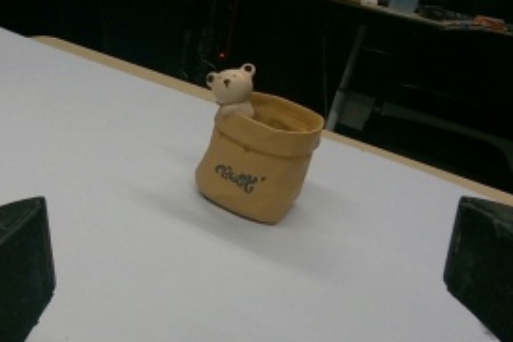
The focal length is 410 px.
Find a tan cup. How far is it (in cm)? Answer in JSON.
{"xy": [250, 171], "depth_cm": 28.7}
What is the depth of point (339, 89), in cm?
165.3
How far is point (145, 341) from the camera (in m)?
0.204
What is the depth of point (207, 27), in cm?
203.5
